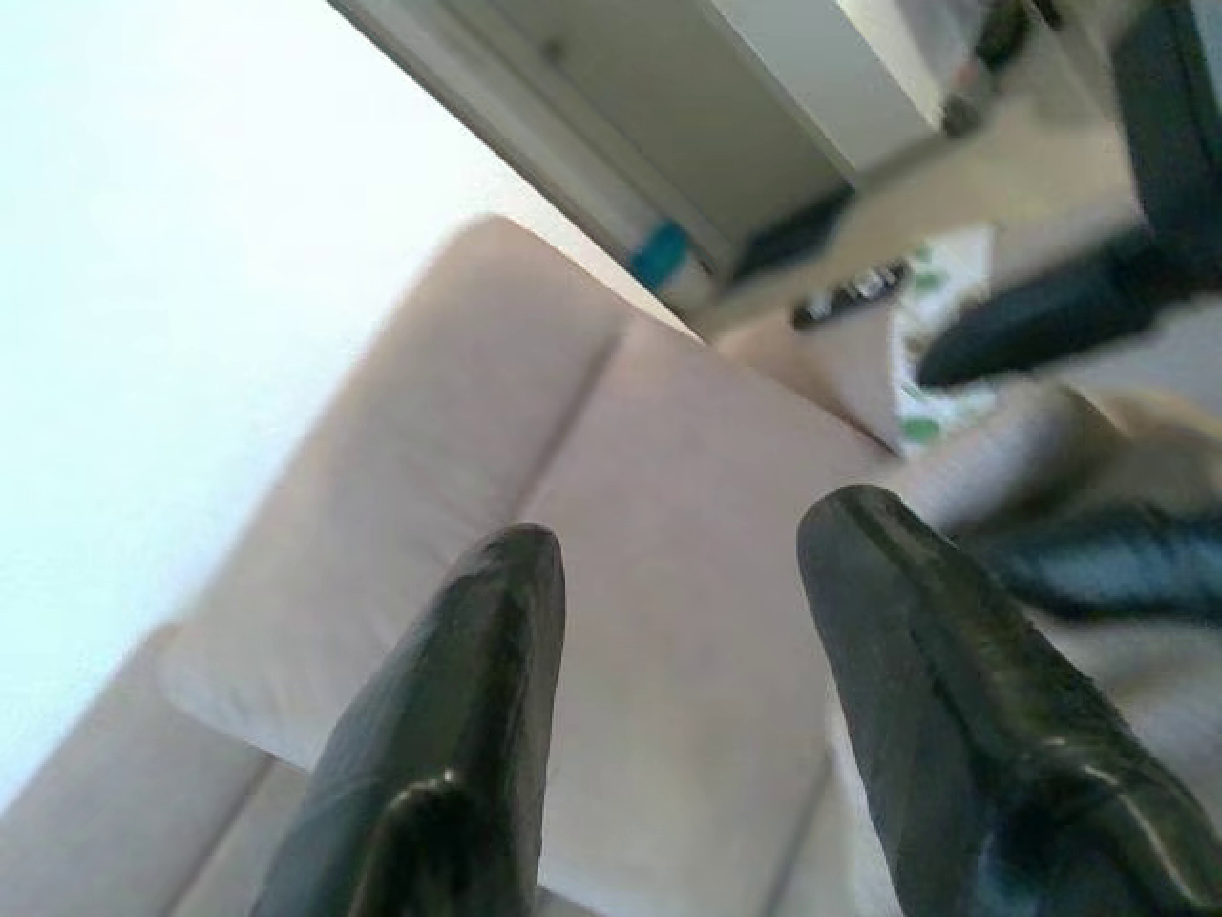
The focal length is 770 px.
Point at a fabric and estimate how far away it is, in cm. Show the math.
Location: (121, 816)
Opposite edges: (58, 751), (199, 864)
Apparent size = sqrt((199 - 58)^2 + (864 - 751)^2) = 181 px
True size: about 20.3 cm
Distance from the camera = focal length * true size / apparent size = 770 * 20.3 / 181 = 86.4 cm
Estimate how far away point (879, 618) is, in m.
0.08
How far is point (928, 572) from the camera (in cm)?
7.5
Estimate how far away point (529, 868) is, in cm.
6.7
